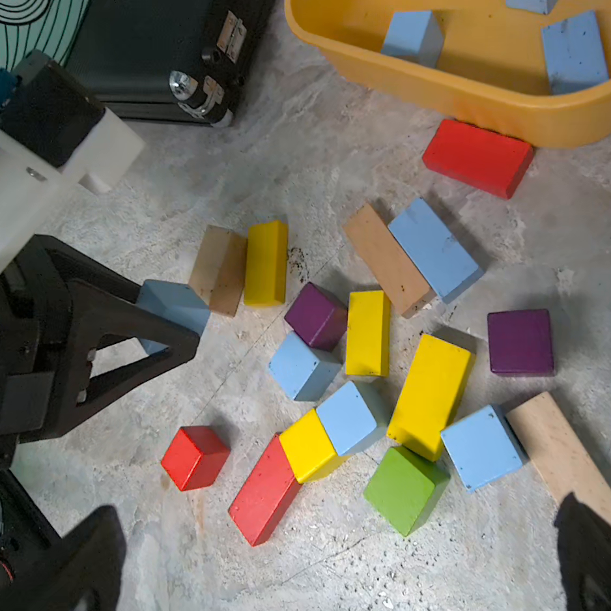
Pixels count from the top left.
Looking at the gripper camera image, is the red brick seen at column 472, row 155 narrower than 2.1 cm?
a) No b) Yes
Answer: a
Is the long blue brick seen at column 442, row 260 narrow enough relative to a 4.5 cm gripper opening?
a) Yes b) No
Answer: a
In the displayed image, does the long blue brick seen at column 442, row 260 lie down or up relative to the red brick seen at column 472, row 155?
a) down b) up
Answer: a
